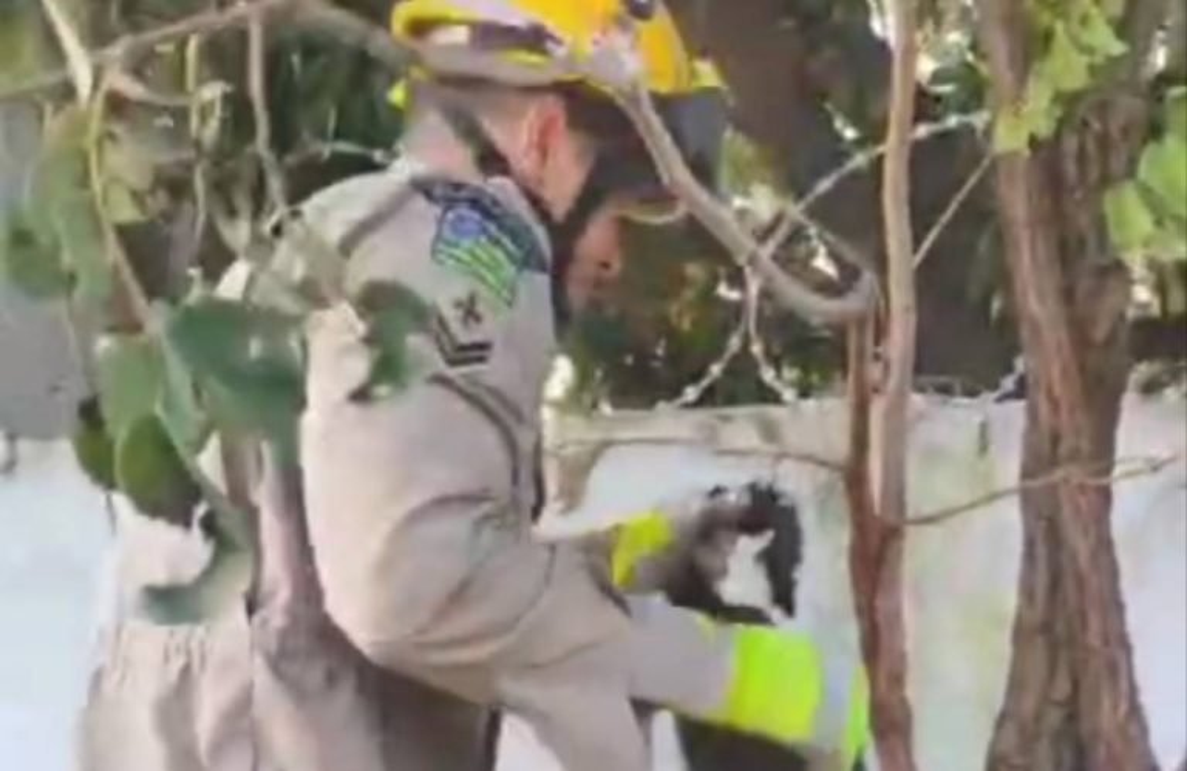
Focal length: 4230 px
- What is the Euclidean distance between the gloved hand near (688, 535) and the shoulder patch near (482, 238)?
- I'd say 0.4 m.
- From this vantage point, how far off is the shoulder patch near (482, 238)?
- The camera is 2.7 m from the shoulder patch near (482, 238).
- Give the depth of the helmet chin strap relative to the camera.
- I'd estimate 2.9 m.
